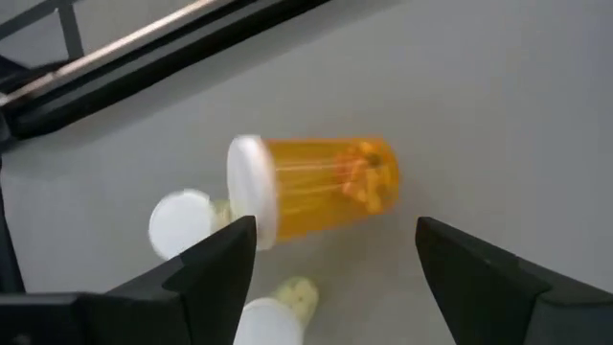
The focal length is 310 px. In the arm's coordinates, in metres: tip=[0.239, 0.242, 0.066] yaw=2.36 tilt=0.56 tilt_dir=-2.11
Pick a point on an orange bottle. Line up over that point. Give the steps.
Orange bottle: at (316, 187)
Where the gripper would land: (344, 231)
Error right in the image ~ -0.009 m
Error up in the image ~ 0.016 m
Image right, in the arm's axes = (cos(yaw), sin(yaw)) = (cos(2.36), sin(2.36)) = (-0.710, 0.704)
Image up, in the arm's axes = (-sin(yaw), cos(yaw)) = (-0.704, -0.710)
Move = error right * image right + error up * image up = -0.009 * (-0.710, 0.704) + 0.016 * (-0.704, -0.710) = (-0.005, -0.018) m
New position = tip + move = (0.239, 0.242) + (-0.005, -0.018) = (0.234, 0.224) m
Length of the move = sqrt((-0.005)**2 + (-0.018)**2) = 0.019 m
Lined up to begin with (within 0.02 m)? 0.019 < 0.02, so yes
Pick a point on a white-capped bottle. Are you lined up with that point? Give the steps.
White-capped bottle: at (181, 222)
Where the gripper would land: (344, 231)
Error right in the image ~ -0.058 m
Error up in the image ~ 0.003 m
Image right, in the arm's axes = (cos(yaw), sin(yaw)) = (cos(2.36), sin(2.36)) = (-0.710, 0.704)
Image up, in the arm's axes = (-sin(yaw), cos(yaw)) = (-0.704, -0.710)
Move = error right * image right + error up * image up = -0.058 * (-0.710, 0.704) + 0.003 * (-0.704, -0.710) = (0.039, -0.043) m
New position = tip + move = (0.239, 0.242) + (0.039, -0.043) = (0.278, 0.199) m
Length of the move = sqrt(0.039**2 + (-0.043)**2) = 0.058 m
Lined up (within 0.02 m)? 0.058 >= 0.02, so no
